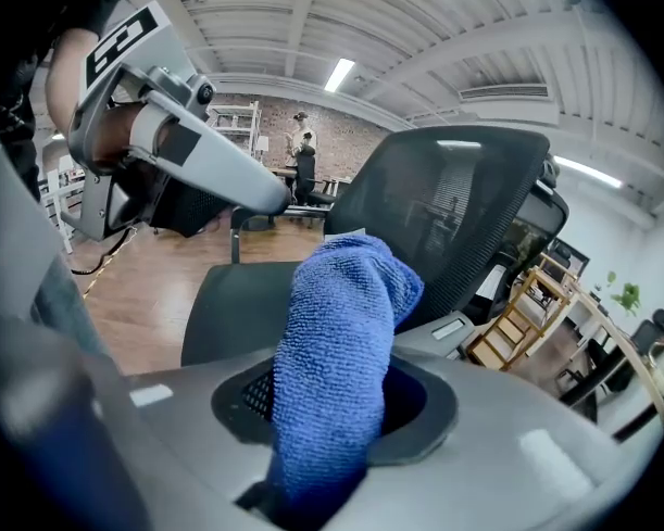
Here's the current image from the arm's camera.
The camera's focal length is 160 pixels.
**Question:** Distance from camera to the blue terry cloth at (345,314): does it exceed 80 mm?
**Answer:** No

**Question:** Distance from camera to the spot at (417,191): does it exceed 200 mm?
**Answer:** Yes

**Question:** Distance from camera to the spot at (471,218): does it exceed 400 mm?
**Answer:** No

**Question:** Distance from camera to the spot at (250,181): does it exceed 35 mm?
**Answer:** Yes

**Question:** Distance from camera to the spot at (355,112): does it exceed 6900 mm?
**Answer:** No

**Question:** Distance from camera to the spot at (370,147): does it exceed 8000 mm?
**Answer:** No

